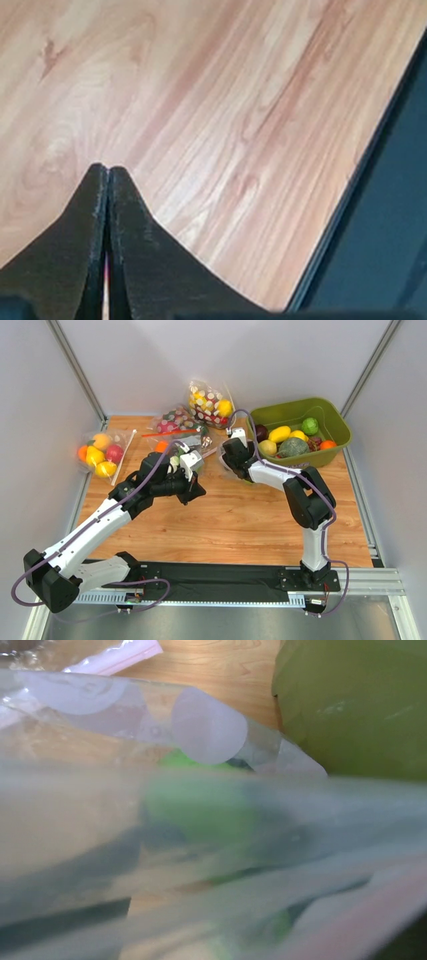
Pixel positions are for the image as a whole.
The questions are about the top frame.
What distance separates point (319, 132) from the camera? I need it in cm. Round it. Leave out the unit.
43
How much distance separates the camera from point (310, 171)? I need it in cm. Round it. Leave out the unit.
42
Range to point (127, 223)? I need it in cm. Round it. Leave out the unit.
11
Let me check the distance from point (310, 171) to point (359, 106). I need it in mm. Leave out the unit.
59
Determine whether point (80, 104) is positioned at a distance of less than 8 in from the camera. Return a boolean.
false
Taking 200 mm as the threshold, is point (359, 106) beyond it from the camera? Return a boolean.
true
